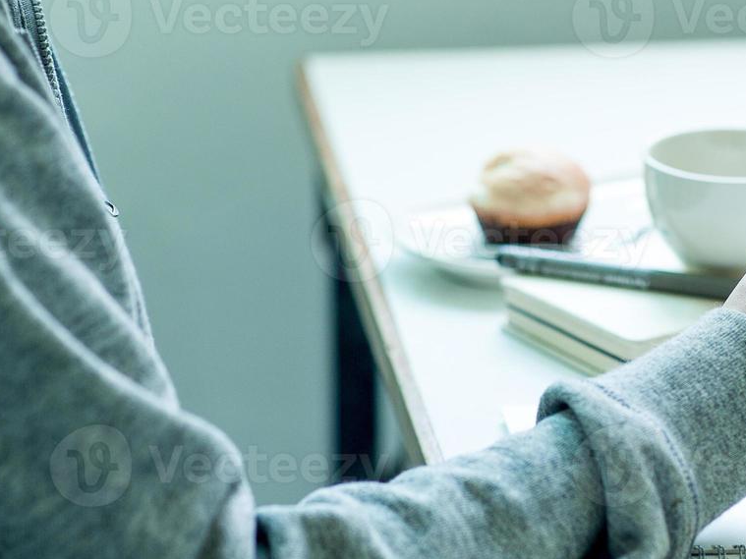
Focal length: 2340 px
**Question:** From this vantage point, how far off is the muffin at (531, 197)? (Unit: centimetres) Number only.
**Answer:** 121.7

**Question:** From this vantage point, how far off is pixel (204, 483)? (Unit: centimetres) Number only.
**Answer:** 85.7

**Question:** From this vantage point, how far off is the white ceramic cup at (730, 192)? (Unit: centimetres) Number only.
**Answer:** 113.9

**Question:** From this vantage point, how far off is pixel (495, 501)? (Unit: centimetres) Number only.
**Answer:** 91.8

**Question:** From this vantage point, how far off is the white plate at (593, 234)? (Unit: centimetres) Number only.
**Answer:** 124.0

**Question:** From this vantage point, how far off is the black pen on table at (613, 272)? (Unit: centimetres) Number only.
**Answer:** 116.5

